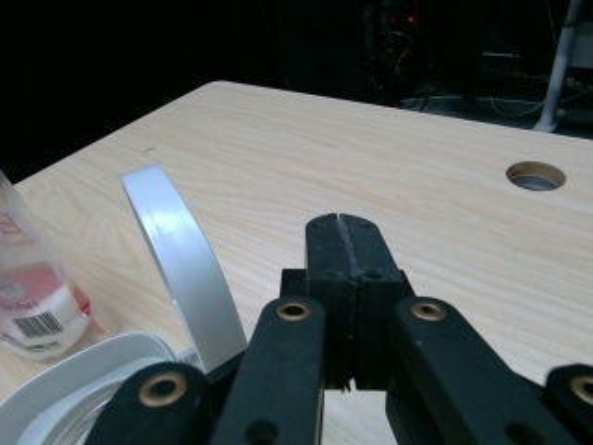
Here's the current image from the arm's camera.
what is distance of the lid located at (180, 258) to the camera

0.092m

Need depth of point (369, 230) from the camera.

0.104m

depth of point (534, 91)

1.705m

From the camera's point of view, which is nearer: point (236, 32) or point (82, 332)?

point (82, 332)

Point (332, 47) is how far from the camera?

1.521m

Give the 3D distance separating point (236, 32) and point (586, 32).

1.157m

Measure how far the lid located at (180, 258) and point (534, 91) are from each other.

2.009m

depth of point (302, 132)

0.508m

